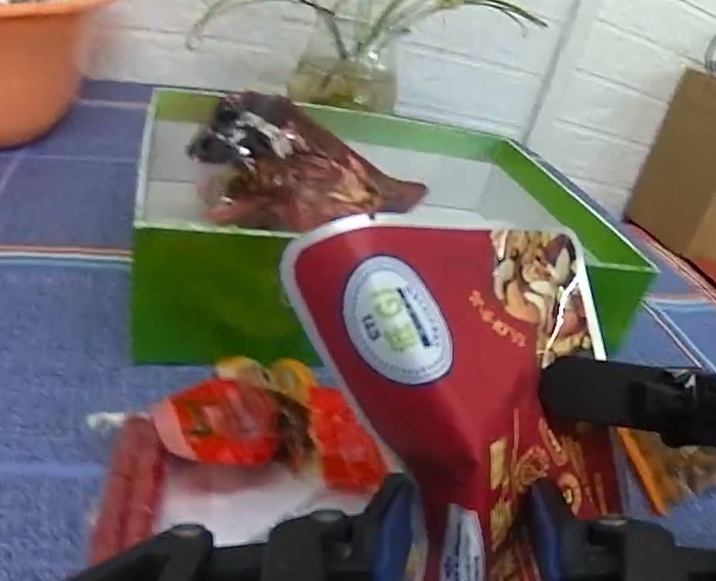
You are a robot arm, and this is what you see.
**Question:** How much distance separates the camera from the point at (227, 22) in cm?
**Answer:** 67.1 centimetres

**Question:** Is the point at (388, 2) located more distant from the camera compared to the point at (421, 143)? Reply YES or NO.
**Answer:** YES

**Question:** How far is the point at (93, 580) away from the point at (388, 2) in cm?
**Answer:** 73.8 centimetres

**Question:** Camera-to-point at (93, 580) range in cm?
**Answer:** 8.1 centimetres

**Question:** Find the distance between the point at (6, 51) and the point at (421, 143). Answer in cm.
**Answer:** 33.1 centimetres

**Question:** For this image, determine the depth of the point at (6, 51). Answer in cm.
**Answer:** 39.5 centimetres

